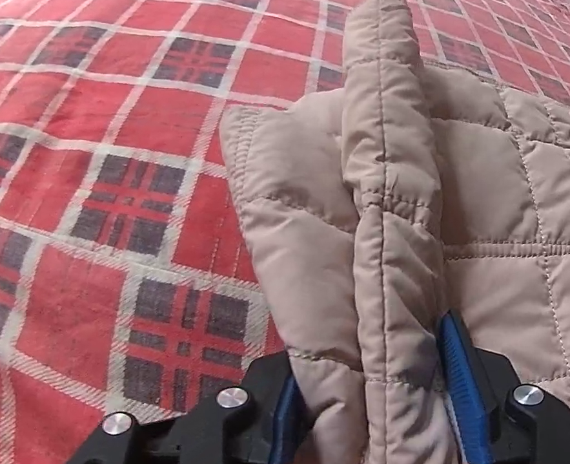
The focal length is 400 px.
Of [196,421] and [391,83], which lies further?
[391,83]

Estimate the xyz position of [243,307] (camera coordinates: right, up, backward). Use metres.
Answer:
(-0.015, -0.026, -0.136)

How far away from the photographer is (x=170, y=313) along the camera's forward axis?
13.1cm

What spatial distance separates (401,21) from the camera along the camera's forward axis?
0.533 ft

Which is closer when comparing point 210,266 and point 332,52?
point 210,266

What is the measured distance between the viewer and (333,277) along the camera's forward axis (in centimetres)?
11.8

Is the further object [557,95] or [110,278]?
[557,95]

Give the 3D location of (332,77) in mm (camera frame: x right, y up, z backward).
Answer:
(24, 86, -211)

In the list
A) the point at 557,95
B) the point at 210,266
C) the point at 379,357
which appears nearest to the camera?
the point at 379,357

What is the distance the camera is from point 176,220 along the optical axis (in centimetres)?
15.1

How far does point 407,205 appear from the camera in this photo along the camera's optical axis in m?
0.125

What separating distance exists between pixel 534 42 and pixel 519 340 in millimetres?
346

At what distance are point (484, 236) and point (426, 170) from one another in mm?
40

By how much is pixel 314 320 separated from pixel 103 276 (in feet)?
0.264

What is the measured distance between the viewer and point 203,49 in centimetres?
21.2

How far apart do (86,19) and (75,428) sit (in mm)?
244

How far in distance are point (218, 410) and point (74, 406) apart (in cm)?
6.9

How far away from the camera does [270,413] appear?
7.9cm

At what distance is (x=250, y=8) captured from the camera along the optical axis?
0.246 meters

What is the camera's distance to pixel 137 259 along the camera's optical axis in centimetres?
14.0

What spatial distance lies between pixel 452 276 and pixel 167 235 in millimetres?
108

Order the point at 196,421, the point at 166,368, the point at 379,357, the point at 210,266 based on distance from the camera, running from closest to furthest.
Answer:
the point at 196,421 → the point at 379,357 → the point at 166,368 → the point at 210,266

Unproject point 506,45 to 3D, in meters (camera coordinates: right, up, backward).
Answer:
(0.192, 0.172, -0.290)
